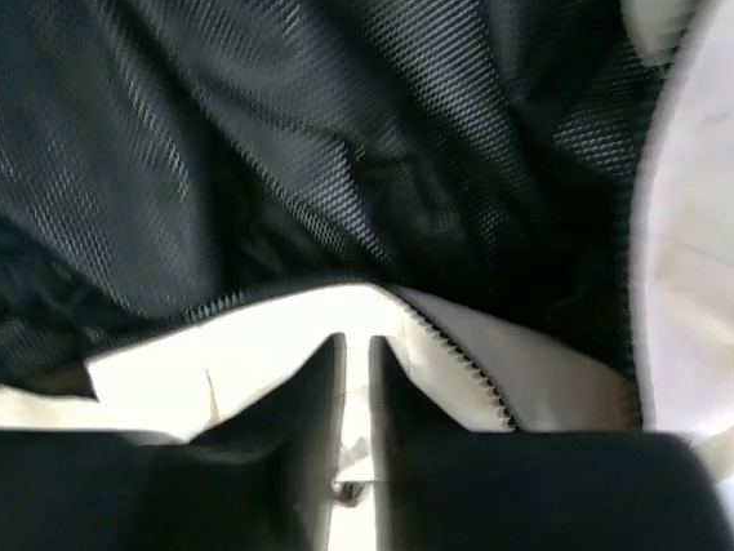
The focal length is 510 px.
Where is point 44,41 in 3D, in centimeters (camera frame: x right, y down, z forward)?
(-11.1, -8.1, 17.6)

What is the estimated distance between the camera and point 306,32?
0.166 metres

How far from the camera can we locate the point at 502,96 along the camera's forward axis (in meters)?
0.168

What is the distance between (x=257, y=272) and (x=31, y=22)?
0.116 m

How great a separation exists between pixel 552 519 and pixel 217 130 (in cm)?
18.9

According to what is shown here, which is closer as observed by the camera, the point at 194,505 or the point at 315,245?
the point at 194,505

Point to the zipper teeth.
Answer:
(465, 360)

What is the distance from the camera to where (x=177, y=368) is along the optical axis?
228 millimetres

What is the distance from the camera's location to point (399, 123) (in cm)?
17.8

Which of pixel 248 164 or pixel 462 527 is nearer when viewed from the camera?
pixel 462 527

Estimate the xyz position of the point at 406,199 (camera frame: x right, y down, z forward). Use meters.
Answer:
(0.015, -0.028, 0.190)

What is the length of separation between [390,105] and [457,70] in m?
0.025

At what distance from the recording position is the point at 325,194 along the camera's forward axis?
193mm

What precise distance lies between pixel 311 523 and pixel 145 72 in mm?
165

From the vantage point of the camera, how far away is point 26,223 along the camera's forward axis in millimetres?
200

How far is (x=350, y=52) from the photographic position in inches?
6.62

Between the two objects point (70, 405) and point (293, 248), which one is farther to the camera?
point (70, 405)

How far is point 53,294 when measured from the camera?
23.5 cm
